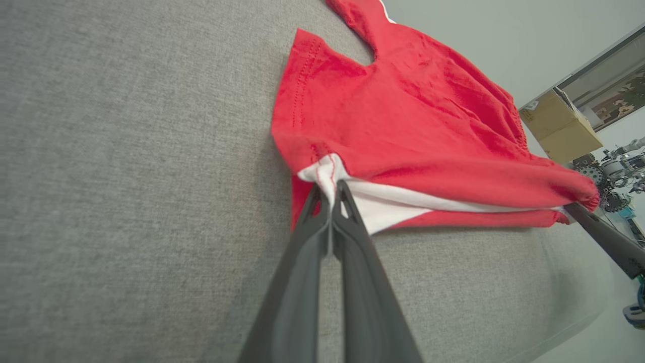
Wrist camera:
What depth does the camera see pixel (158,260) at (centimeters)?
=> It's roughly 8.7 cm from the lens.
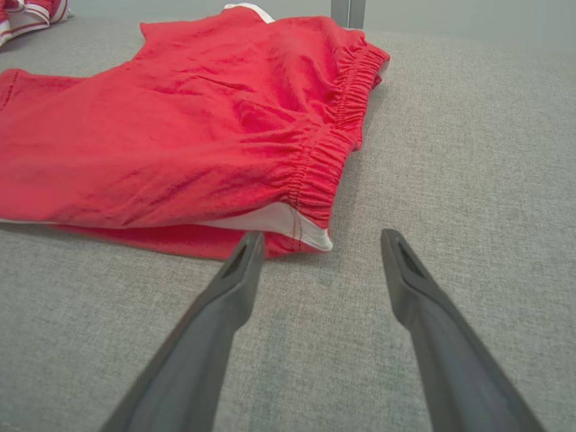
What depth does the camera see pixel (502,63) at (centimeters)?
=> It's roughly 26.6 cm from the lens.
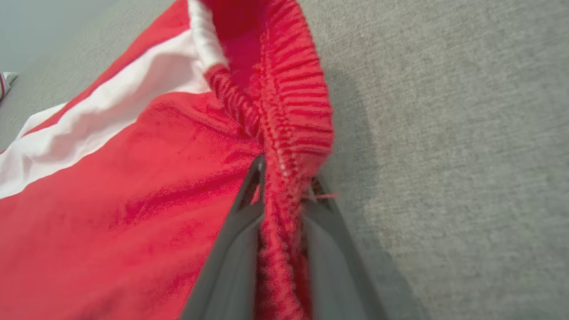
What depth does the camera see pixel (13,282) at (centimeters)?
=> It's roughly 15.7 cm from the lens.
